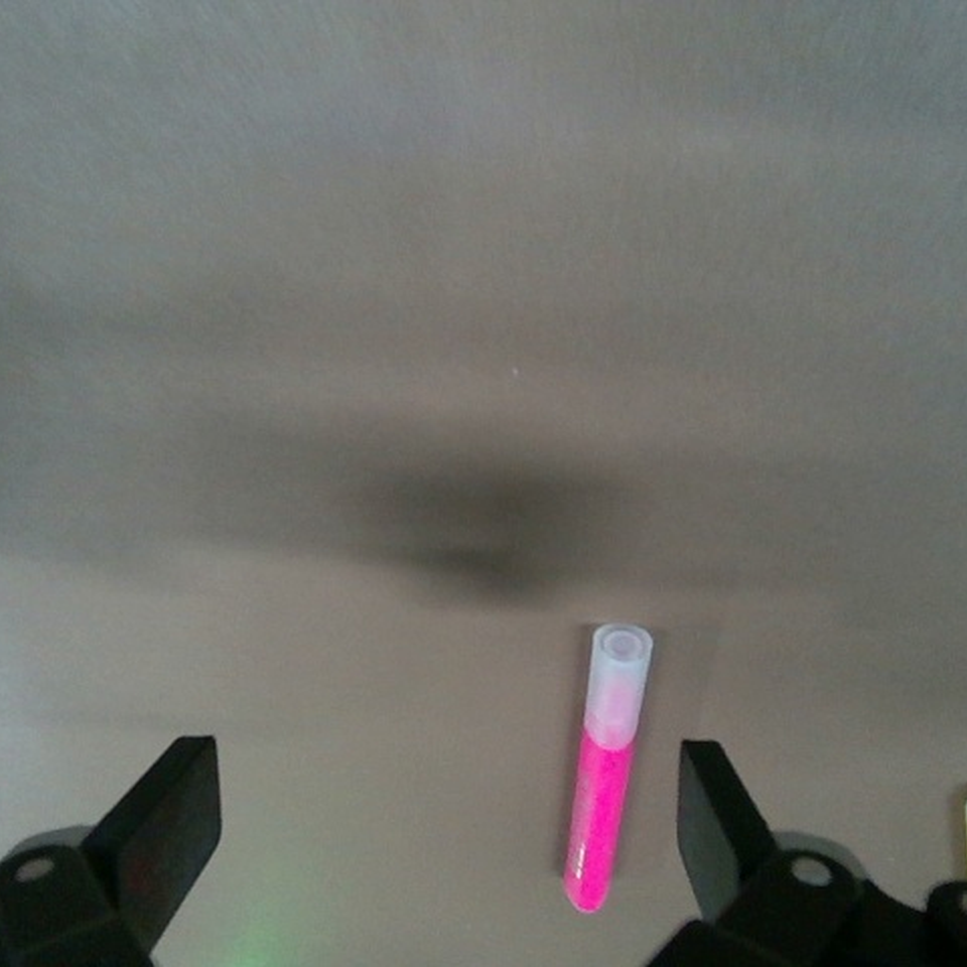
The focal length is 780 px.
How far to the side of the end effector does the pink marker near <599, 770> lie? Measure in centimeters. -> 4.0 centimeters right
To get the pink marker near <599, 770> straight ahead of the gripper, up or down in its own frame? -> down
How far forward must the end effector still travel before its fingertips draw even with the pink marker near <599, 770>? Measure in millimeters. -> 59 millimeters
